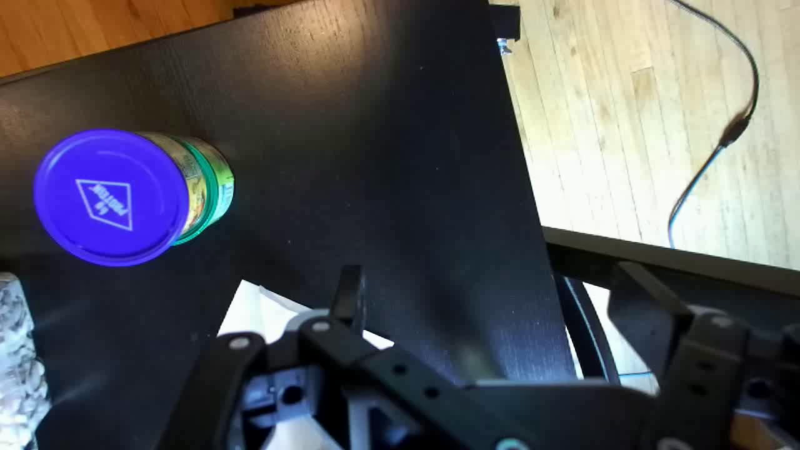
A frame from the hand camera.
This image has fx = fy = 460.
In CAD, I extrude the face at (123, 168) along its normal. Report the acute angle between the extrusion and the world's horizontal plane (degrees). 85
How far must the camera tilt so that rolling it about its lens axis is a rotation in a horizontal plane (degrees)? 12
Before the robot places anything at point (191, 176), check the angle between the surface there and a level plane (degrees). 89
